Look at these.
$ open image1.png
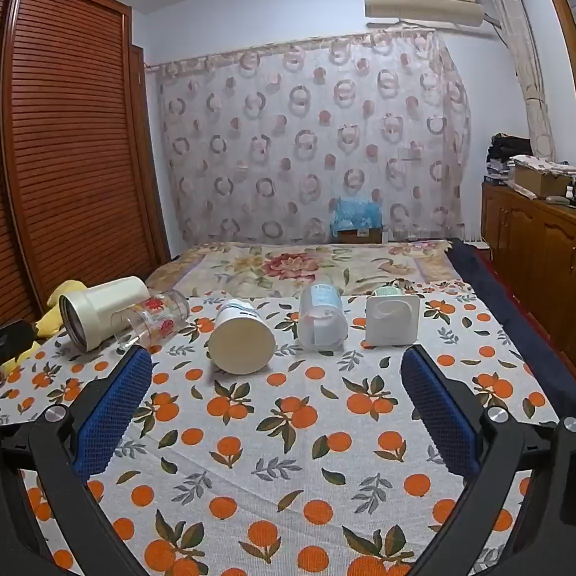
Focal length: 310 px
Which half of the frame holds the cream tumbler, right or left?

Left

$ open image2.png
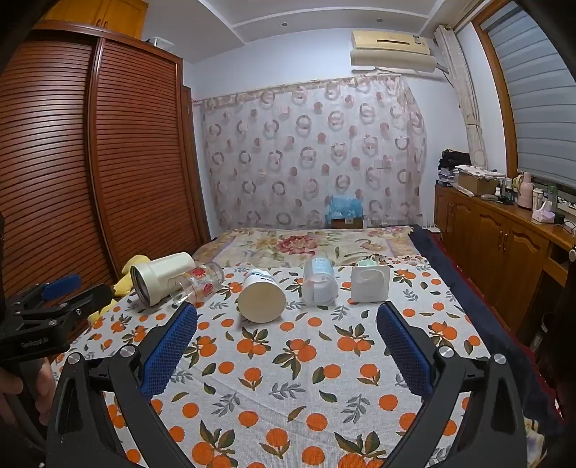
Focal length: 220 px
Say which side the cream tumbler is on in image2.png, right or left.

Left

